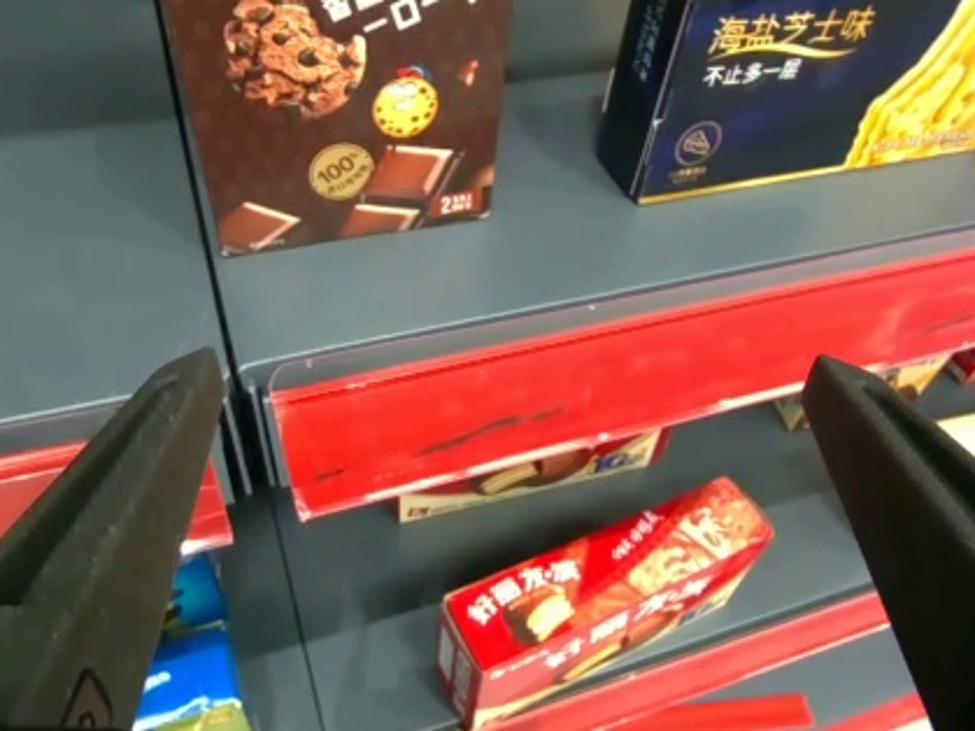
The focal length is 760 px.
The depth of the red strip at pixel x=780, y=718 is 728 millimetres.
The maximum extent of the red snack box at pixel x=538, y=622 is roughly 241 millimetres.
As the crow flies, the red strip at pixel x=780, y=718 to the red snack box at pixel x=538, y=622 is 408 millimetres.
